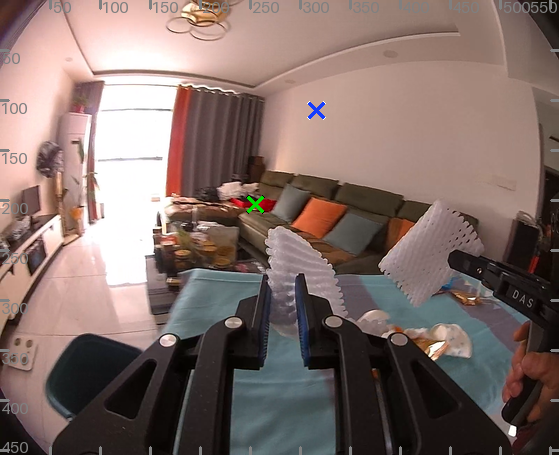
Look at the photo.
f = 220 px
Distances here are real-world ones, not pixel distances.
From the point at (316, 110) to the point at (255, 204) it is 1.52 meters.
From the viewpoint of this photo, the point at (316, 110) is 2.58 meters away.
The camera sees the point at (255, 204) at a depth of 2.66 meters.
